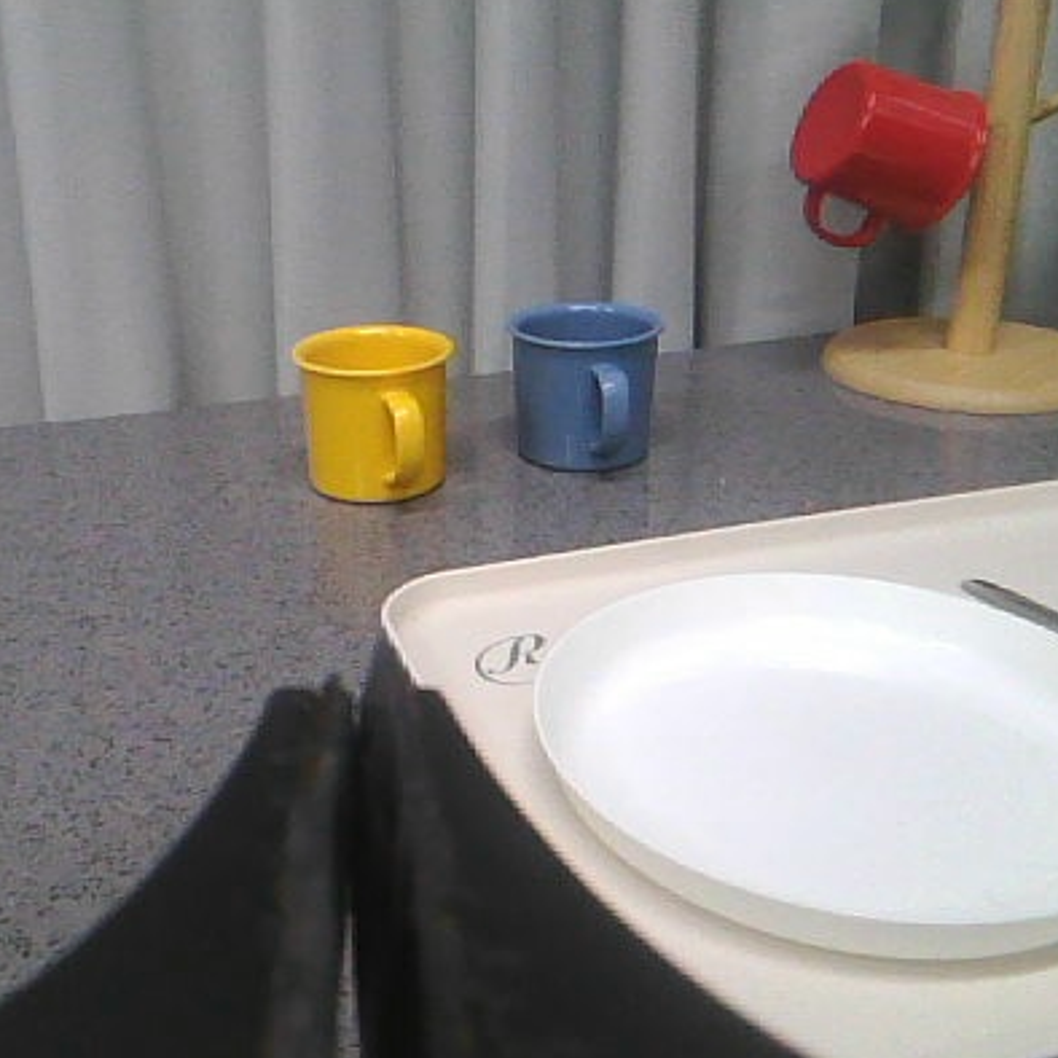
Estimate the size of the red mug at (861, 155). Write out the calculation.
Physical size: about 9.6 cm
Opposite edges: (795, 135), (967, 188)
Size in pixels = sqrt((967 - 795)^2 + (188 - 135)^2) = 180 px
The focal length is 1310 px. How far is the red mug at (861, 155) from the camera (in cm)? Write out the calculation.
Distance from the camera = focal length * physical size / size in pixels = 1310 * 9.6 / 180 = 69.9 cm
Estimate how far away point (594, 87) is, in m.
0.796
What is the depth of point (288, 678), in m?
0.482
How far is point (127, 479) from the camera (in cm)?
68.4
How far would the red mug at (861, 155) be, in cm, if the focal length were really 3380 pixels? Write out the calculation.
Distance from the camera = focal length * physical size / size in pixels = 3380 * 9.6 / 180 = 180.3 cm
